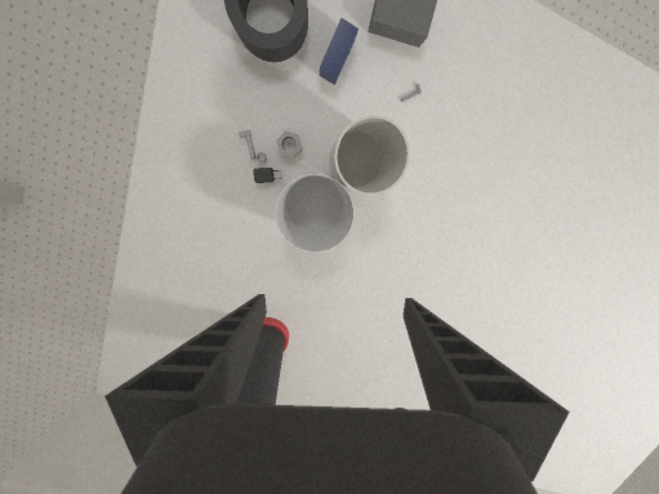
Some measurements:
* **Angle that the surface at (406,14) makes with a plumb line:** 90°
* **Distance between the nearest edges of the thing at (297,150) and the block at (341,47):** 3.8 inches
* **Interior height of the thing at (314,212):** 4.2 inches
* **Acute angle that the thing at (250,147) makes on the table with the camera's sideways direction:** 81°
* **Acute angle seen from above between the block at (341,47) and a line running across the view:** 63°
